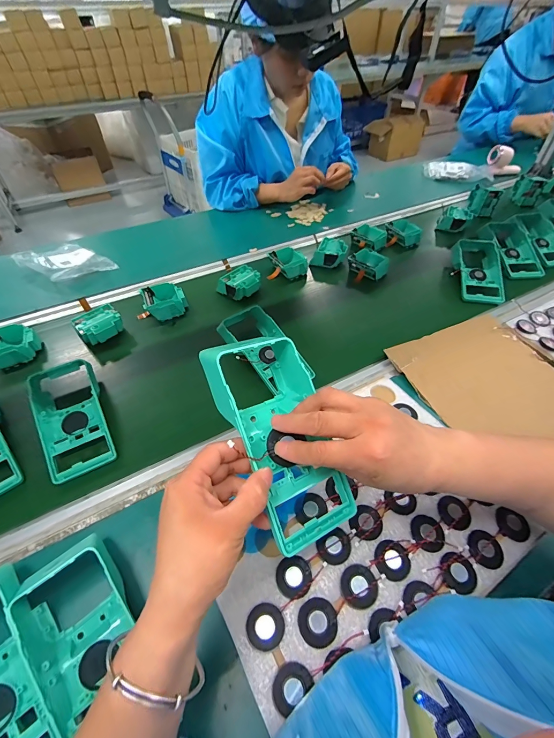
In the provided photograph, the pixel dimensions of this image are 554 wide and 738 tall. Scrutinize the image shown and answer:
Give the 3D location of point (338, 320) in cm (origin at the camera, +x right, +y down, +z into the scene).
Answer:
(15.8, -12.5, 83.7)

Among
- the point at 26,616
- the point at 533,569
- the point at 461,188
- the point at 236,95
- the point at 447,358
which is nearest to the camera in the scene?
the point at 26,616

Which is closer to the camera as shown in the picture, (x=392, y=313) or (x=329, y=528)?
(x=329, y=528)

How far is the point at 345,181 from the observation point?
3.194ft

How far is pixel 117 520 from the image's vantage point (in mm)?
395

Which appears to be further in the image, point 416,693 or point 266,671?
point 266,671

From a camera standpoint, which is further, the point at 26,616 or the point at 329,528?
the point at 26,616

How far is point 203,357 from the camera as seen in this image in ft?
0.99

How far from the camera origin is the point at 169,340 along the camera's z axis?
627mm

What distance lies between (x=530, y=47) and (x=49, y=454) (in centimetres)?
211.6

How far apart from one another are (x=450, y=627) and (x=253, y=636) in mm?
161

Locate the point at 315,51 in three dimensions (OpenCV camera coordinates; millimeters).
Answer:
(84, -687, 702)

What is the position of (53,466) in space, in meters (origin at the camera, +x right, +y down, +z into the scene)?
(-0.299, 0.130, 0.433)

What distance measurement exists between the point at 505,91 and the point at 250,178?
4.063ft

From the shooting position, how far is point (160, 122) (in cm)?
223.1

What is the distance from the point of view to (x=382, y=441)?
0.23 meters

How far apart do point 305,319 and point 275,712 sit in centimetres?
75.5

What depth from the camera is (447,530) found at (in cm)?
33.4

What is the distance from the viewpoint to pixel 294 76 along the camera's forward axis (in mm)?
811

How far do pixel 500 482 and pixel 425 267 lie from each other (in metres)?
0.68

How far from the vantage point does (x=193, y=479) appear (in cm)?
22.8

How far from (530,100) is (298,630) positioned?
197.4 centimetres

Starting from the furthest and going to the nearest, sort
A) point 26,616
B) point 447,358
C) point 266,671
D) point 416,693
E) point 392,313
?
point 392,313
point 447,358
point 26,616
point 266,671
point 416,693
